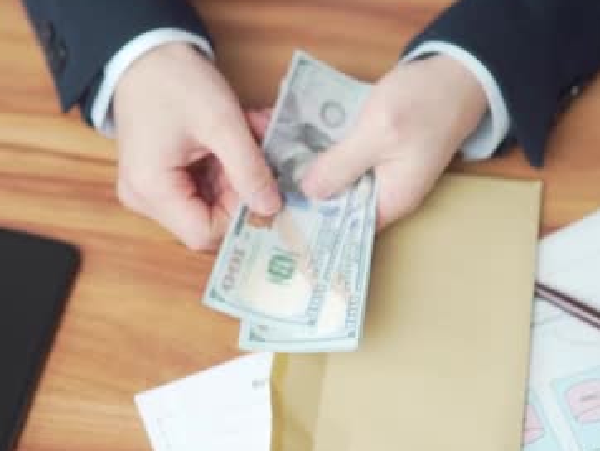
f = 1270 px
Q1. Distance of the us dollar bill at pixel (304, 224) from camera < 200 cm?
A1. Yes.

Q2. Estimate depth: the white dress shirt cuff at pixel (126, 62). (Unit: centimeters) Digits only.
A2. 74.7

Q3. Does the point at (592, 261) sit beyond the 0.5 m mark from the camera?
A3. Yes.

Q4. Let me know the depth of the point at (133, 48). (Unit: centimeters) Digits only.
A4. 74.8

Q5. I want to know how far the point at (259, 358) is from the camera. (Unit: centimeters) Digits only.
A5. 69.0

